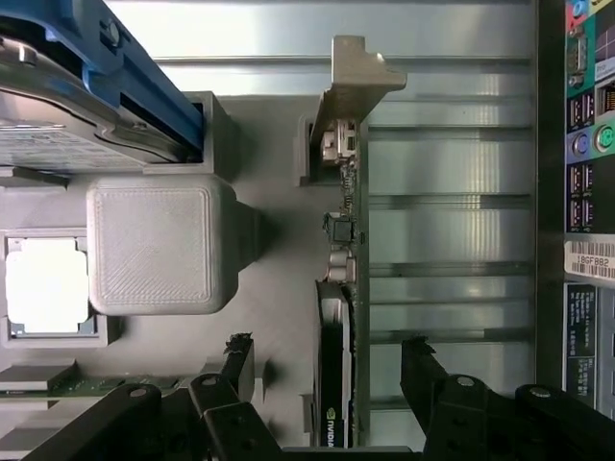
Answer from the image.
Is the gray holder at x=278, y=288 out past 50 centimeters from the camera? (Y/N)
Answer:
N
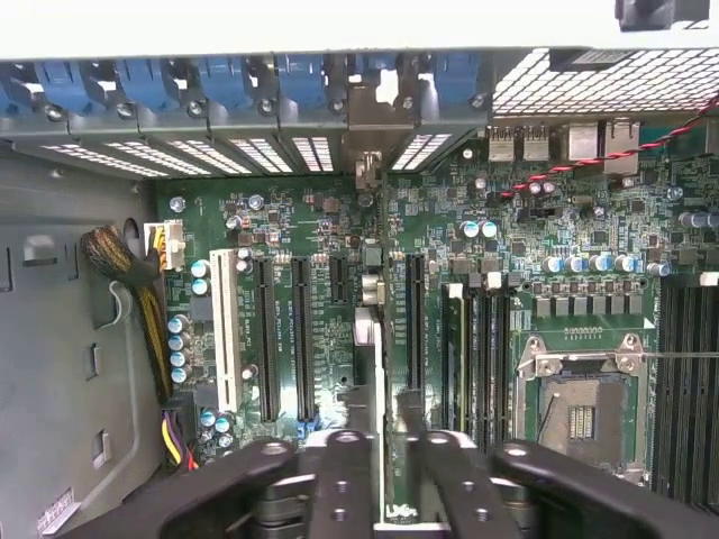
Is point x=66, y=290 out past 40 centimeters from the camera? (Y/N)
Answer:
N
